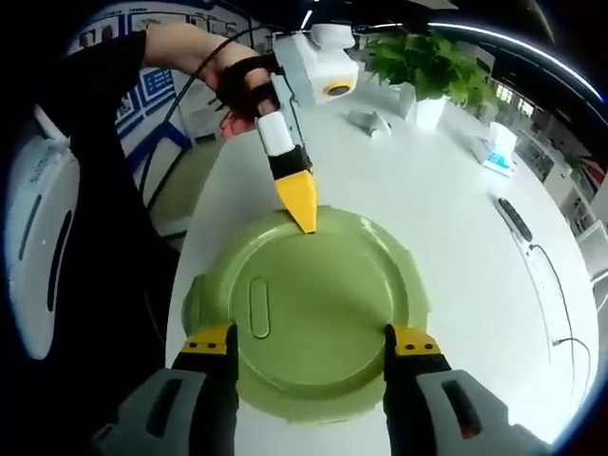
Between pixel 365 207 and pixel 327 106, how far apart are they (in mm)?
448

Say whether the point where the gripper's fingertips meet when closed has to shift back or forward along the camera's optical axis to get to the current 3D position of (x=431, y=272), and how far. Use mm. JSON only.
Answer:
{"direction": "forward", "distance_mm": 90}

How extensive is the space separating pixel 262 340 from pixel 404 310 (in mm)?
96

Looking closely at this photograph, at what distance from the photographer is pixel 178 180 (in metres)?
1.649

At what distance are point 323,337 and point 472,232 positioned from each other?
11.63 inches

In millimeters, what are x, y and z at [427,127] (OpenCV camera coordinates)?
(351, -329, 487)

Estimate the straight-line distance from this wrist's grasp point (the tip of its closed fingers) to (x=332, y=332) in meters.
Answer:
0.013

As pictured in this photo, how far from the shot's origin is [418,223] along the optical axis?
0.262 m

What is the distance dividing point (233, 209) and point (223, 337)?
0.733 ft

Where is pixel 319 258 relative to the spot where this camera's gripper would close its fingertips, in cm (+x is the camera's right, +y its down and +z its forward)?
(-0.7, -3.7, 2.4)

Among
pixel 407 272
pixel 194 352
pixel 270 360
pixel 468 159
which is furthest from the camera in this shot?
pixel 468 159

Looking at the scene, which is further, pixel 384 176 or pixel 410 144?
pixel 410 144

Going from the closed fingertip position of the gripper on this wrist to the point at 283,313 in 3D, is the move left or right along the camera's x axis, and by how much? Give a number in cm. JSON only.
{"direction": "left", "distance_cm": 3.2}

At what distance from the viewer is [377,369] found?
98 mm

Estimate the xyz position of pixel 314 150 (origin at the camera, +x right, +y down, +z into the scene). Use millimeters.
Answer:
(1, -163, 368)

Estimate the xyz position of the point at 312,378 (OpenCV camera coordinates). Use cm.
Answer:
(-0.1, 8.7, 9.9)

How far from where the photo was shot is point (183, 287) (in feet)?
0.666

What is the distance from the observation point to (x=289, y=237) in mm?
162

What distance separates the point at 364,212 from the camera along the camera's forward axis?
27.3 cm

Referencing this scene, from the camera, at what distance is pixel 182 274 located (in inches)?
8.41

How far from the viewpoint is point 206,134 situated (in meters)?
2.079

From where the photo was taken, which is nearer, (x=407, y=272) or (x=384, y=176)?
(x=407, y=272)

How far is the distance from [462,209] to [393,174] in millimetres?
142

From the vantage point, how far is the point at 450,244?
0.789ft

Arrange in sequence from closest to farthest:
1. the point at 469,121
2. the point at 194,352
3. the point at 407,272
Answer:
the point at 194,352 < the point at 407,272 < the point at 469,121

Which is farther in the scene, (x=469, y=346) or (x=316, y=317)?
(x=469, y=346)

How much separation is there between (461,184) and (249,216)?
40.3 cm
